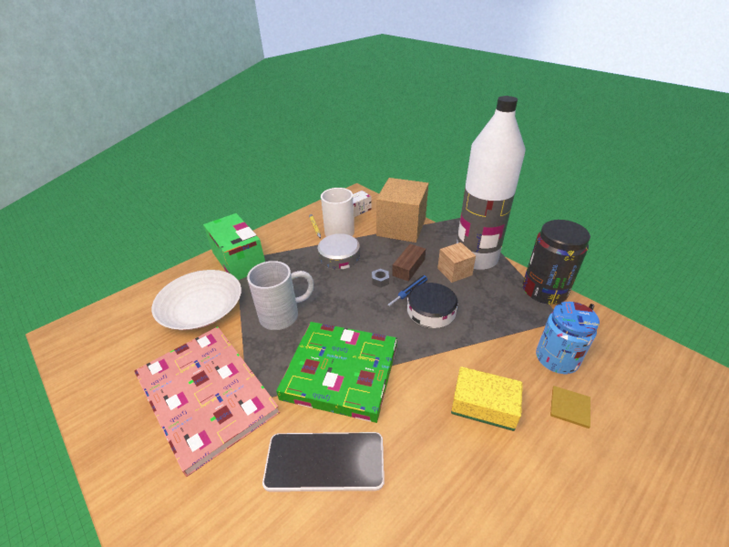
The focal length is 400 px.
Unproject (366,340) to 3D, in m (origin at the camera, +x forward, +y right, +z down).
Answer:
(0.631, 0.004, 0.106)

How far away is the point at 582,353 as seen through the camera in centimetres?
56.9

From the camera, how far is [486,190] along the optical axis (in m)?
0.688

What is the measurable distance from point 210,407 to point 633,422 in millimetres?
581

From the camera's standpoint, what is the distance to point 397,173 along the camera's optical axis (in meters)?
2.538

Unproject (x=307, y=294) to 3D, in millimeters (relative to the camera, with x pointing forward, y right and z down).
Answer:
(705, -100, 38)

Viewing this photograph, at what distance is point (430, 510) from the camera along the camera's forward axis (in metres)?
0.467

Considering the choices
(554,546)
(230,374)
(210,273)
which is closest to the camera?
(554,546)

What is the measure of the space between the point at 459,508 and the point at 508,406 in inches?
5.45

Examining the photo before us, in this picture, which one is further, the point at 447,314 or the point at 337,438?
the point at 447,314

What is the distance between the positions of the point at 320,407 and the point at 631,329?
528 millimetres

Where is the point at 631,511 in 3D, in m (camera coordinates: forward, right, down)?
(0.461, 0.307, 0.274)

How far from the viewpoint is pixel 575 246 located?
2.072 ft

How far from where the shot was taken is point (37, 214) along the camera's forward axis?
7.410ft

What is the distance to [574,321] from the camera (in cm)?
55.4

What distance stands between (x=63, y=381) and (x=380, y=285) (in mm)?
533

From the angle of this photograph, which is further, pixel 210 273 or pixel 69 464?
pixel 69 464

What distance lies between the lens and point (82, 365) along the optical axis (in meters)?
0.640

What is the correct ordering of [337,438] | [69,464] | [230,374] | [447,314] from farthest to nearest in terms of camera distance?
[69,464]
[447,314]
[230,374]
[337,438]

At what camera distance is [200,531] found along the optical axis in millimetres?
456

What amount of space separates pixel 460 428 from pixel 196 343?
1.401 feet

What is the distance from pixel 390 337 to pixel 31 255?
7.034 ft

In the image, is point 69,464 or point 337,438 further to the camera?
point 69,464
